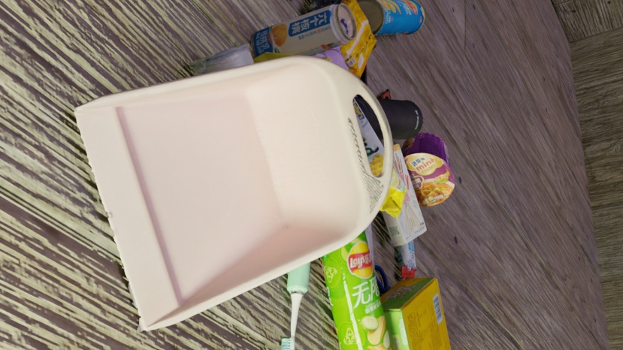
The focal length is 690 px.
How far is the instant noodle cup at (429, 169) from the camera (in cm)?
122.4
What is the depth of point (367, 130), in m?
0.841
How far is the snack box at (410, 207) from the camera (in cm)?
112.9
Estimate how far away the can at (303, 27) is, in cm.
90.5
